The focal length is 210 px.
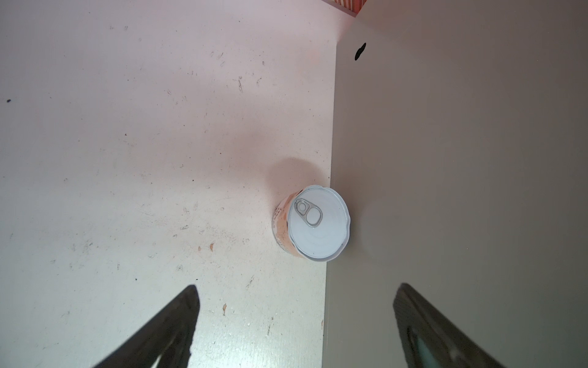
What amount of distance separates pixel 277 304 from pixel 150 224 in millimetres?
164

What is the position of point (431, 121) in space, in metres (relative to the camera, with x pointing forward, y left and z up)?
(0.171, -0.113, 0.046)

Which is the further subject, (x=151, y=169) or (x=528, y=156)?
(x=151, y=169)

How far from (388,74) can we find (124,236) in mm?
318

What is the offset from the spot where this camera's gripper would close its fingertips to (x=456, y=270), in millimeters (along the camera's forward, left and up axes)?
(45, -109, -6)

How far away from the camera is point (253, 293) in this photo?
237 millimetres

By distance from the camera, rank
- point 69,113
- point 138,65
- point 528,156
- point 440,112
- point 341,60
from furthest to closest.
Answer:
point 341,60, point 138,65, point 69,113, point 440,112, point 528,156

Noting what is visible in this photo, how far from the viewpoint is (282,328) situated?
9.48 inches

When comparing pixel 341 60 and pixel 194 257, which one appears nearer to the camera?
pixel 194 257

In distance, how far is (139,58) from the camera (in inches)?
9.57

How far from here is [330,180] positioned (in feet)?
0.998

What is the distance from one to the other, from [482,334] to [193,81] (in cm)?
34.3

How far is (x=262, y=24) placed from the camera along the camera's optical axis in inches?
12.41

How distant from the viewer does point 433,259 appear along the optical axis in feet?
0.504

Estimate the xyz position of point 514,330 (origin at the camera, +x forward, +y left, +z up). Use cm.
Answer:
(10.9, -11.6, -7.5)

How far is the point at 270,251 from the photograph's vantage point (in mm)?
254

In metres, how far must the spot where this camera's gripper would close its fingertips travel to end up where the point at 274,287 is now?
0.169

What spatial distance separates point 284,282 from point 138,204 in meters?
0.182

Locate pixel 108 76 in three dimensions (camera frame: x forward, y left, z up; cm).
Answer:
(22.8, 20.8, 10.8)

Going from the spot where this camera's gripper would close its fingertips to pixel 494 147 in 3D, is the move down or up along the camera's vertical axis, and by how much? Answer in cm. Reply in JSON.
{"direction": "up", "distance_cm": 7.0}

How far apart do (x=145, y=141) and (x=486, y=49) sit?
314mm

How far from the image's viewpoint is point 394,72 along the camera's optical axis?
0.723 ft

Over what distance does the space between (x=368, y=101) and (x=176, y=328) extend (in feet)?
0.865

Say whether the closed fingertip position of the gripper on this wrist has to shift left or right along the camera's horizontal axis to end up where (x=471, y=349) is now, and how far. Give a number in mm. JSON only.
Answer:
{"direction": "right", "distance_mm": 52}

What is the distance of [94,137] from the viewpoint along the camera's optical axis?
0.698 feet

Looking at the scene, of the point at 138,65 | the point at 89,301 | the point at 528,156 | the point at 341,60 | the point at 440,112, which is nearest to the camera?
the point at 528,156

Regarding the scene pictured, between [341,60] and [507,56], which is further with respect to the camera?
[341,60]
